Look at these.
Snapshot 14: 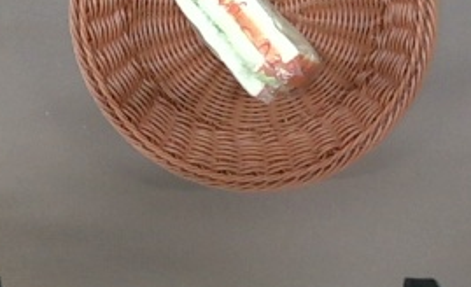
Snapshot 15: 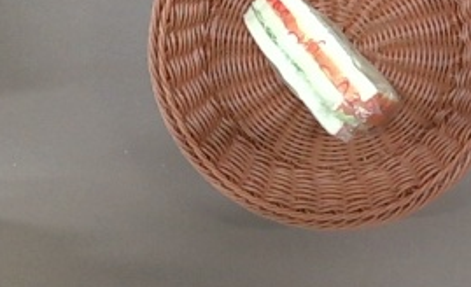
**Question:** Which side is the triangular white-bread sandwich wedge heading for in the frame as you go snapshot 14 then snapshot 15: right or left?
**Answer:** right

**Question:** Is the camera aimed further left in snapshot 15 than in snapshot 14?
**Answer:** yes

